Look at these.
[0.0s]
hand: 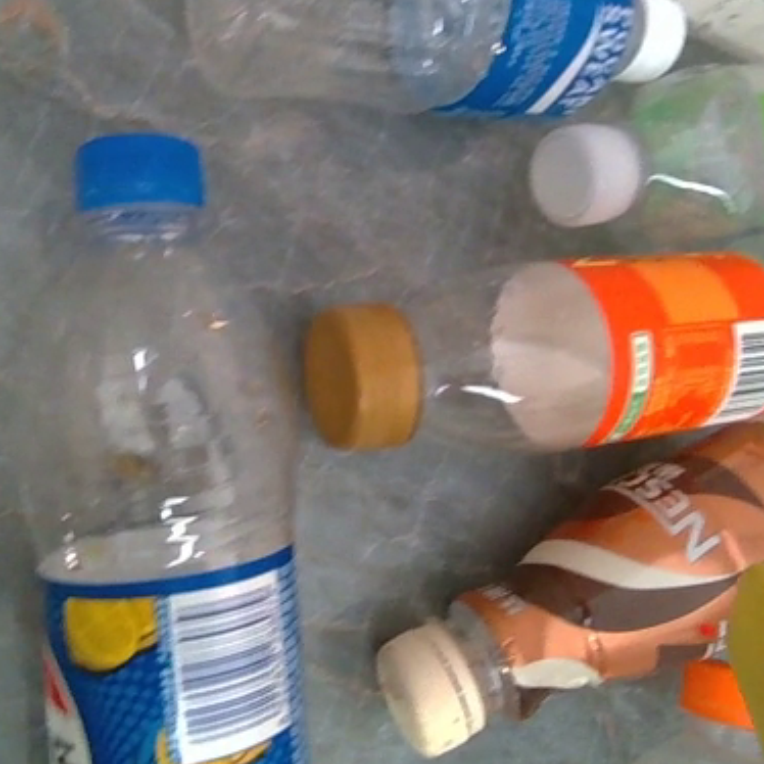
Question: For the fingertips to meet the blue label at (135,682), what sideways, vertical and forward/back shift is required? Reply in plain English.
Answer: 38 millimeters left, 63 millimeters down and 39 millimeters forward, relative to the hand.

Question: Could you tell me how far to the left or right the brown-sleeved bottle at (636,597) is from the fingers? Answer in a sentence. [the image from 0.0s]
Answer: It's 88 millimeters right.

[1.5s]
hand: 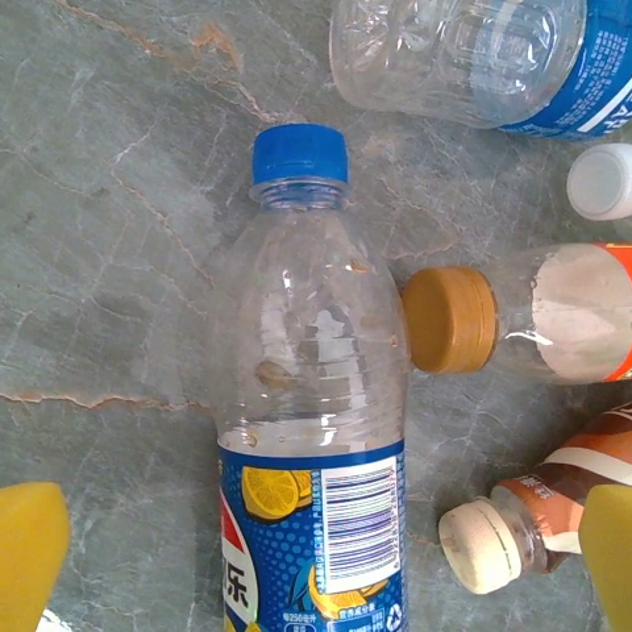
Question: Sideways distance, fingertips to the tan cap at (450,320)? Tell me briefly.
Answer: For the tan cap at (450,320): 43 millimeters right.

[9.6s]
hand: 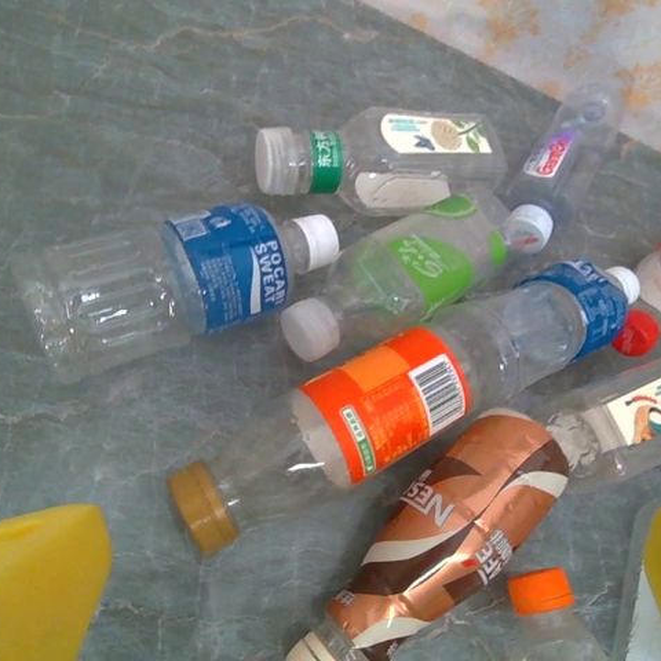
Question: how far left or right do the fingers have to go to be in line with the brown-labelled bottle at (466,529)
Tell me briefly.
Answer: Around 41 millimeters right.

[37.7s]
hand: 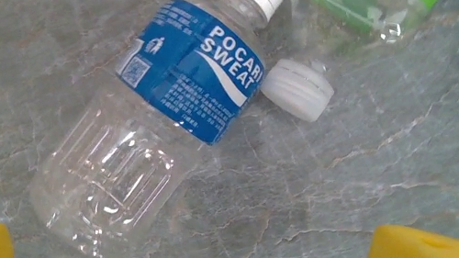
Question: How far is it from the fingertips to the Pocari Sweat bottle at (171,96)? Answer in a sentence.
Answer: The gap is 71 millimeters.

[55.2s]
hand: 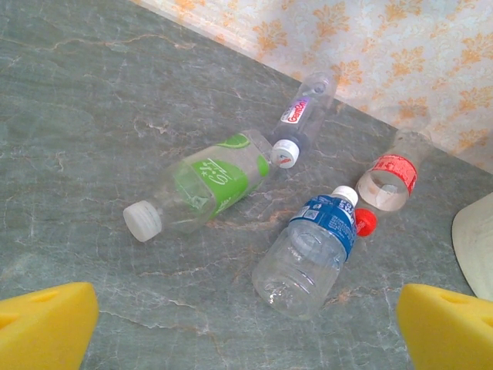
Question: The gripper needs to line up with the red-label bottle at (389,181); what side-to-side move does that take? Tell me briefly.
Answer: About 176 millimeters right.

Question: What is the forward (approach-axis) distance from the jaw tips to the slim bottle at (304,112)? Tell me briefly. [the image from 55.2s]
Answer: 311 millimeters along the approach axis.

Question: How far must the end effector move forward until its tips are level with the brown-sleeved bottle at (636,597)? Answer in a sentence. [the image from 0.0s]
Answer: I'd say 100 millimeters.

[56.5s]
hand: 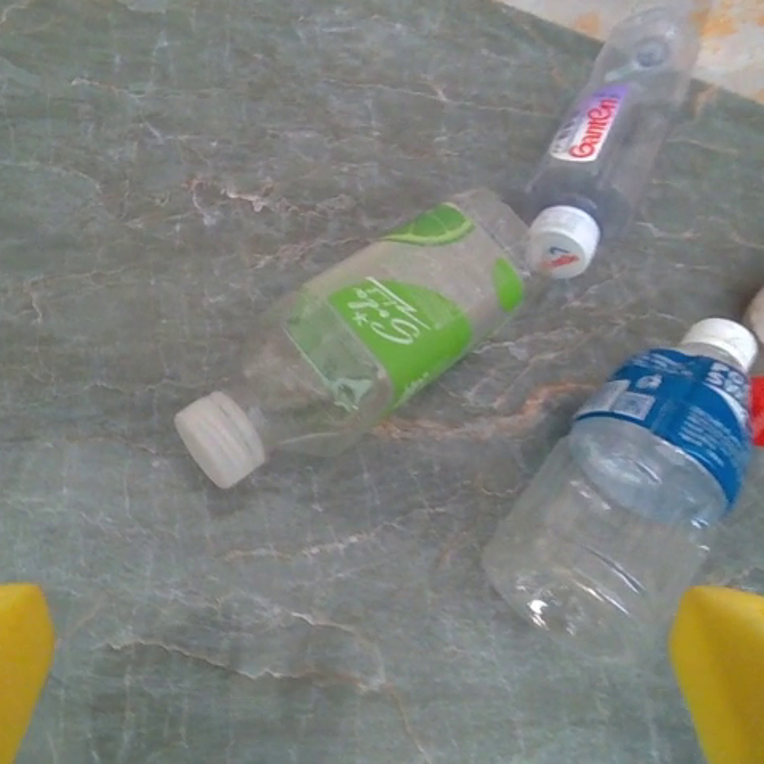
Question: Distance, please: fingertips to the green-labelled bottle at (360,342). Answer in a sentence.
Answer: That's about 136 millimeters.

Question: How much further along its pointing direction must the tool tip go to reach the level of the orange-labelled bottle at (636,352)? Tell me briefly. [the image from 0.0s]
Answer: 126 millimeters from the fingertips.

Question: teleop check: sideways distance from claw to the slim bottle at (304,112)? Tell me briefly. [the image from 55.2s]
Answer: About 71 millimeters right, I think.

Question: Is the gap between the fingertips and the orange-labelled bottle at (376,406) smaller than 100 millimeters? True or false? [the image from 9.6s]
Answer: False

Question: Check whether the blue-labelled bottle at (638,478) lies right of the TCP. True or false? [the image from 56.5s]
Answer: True

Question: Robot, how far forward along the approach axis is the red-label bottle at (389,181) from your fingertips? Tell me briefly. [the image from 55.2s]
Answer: Around 273 millimeters to go.

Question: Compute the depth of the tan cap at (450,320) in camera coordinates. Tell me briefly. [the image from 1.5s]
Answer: 174 millimeters, roughly.

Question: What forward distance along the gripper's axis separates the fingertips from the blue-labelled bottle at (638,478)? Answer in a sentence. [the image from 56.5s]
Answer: The blue-labelled bottle at (638,478) is 121 millimeters ahead.

